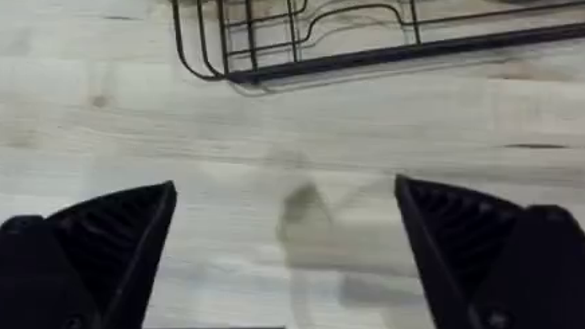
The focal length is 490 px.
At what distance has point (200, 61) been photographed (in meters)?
0.471

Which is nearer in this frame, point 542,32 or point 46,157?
point 542,32

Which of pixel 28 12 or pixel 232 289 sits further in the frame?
pixel 28 12

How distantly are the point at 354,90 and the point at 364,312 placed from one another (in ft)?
0.654

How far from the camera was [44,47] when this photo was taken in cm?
48.8

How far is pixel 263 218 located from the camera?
1.492ft

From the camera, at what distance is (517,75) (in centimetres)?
44.0

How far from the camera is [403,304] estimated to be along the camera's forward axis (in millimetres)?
438

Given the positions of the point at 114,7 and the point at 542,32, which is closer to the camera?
the point at 542,32

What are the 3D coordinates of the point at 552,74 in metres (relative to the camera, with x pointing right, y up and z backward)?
(0.229, 0.080, -0.437)

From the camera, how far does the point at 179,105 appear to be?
0.470m

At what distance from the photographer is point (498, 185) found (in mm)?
436

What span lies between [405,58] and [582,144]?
168 mm

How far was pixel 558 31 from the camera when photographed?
42.1cm

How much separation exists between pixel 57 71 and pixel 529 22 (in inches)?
17.78

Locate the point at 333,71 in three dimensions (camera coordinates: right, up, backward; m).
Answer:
(0.038, 0.087, -0.456)

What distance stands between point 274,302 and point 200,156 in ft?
0.497

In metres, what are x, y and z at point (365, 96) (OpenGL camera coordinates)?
(0.067, 0.063, -0.452)

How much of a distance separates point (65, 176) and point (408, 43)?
353 mm

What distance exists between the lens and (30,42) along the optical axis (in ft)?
1.606

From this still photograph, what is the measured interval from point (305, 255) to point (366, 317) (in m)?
0.076
